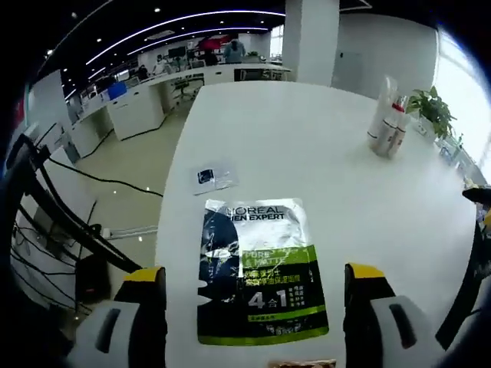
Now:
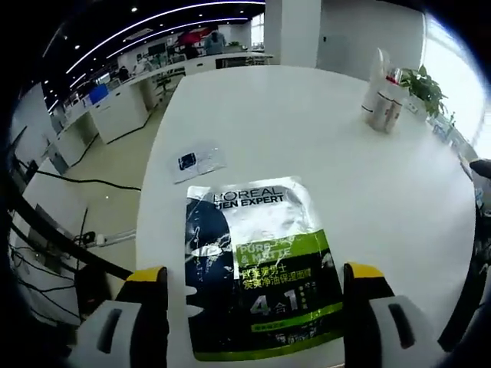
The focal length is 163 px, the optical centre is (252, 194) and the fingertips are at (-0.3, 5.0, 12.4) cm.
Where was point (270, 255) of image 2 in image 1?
[268, 261]
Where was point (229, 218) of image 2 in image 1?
[239, 229]
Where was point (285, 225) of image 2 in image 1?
[282, 239]
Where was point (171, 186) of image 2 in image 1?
[191, 197]
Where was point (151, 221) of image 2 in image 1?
[172, 225]
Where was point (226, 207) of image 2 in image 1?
[237, 220]
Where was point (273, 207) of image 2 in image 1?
[275, 223]
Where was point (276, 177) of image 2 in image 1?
[280, 198]
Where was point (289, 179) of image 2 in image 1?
[291, 201]
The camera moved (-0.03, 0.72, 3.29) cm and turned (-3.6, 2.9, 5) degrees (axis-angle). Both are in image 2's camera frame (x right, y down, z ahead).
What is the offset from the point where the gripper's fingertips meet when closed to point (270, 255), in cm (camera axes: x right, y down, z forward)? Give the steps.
In image 1: (268, 261)
Lens distortion: small
Corrected for the turn = (268, 261) rotated by (3.6, -2.9, -5) degrees = (265, 248)
Shift in y = 248 - 255 = -7 px, too small to triangulate
Estimated depth: about 11.8 cm
Right of the camera: about 1.3 cm
Down from the camera: about 4.6 cm
Offset = (right, down, depth) - fingertips = (1.3, 4.6, 11.8) - (-0.3, 5.0, 12.4) = (1.6, -0.4, -0.6) cm
Is that point where the fingertips would close? yes
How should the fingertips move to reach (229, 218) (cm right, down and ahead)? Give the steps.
In image 1: (239, 229)
Lens distortion: small
Corrected for the turn = (239, 229) rotated by (3.6, -2.9, -5) degrees = (234, 220)
Shift in x = 234 - 229 = 5 px, too small to triangulate
Estimated depth: about 13.8 cm
Right of the camera = (x - centre x) * depth / focal length = (229 - 252) * 13.8 / 163 = -1.9 cm
Down from the camera = (y - centre y) * depth / focal length = (218 - 194) * 13.8 / 163 = 2.0 cm
Offset = (right, down, depth) - fingertips = (-1.9, 2.0, 13.8) - (-0.3, 5.0, 12.4) = (-1.6, -3.0, 1.4) cm
Is that point where the fingertips would close? no
